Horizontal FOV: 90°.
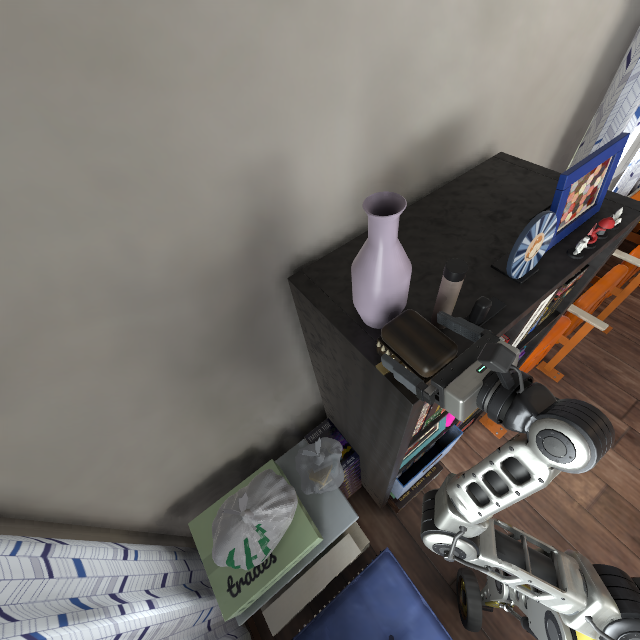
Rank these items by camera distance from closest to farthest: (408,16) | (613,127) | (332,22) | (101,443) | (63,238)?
(63,238) < (332,22) < (408,16) < (101,443) < (613,127)

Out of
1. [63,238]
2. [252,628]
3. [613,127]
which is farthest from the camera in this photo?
[252,628]

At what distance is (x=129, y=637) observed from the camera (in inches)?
27.11

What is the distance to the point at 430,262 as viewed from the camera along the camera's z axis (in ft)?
2.30

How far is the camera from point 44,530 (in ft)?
2.53

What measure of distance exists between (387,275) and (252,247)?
0.30 m

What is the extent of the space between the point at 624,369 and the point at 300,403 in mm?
2109

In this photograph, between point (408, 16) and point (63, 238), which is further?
point (408, 16)

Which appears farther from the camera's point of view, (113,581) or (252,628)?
(252,628)

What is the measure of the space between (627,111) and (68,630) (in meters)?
2.02

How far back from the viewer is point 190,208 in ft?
1.72

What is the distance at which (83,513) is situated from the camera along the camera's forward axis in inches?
33.88

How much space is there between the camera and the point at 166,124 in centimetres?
43.4

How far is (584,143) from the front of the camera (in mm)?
1142

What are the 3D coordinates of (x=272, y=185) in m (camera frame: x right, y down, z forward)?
(-0.088, -0.250, 0.587)

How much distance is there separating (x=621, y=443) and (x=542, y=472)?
205.9 centimetres

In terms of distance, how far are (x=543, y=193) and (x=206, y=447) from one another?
1.21 metres

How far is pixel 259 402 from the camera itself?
3.467 feet

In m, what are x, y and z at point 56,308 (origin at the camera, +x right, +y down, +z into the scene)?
(-0.413, -0.018, 0.496)

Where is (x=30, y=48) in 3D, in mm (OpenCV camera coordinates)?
(-298, -280, 326)

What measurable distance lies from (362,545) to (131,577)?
0.82 metres

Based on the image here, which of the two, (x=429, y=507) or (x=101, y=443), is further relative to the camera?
(x=101, y=443)

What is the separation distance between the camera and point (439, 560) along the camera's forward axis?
5.035ft
